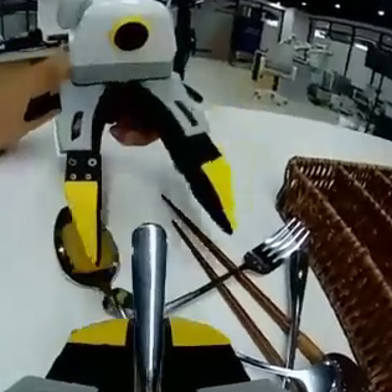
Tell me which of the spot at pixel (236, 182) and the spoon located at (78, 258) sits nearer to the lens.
The spoon located at (78, 258) is nearer.
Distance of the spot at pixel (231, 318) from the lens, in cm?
It's roughly 16.5 cm from the lens.
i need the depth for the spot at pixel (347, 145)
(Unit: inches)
I'd estimate 20.3 in.
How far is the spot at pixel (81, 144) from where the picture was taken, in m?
Close to 0.154 m.
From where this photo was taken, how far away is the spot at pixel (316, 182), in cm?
I'd say 28.4 cm.
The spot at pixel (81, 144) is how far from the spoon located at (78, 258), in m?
Close to 0.076 m.
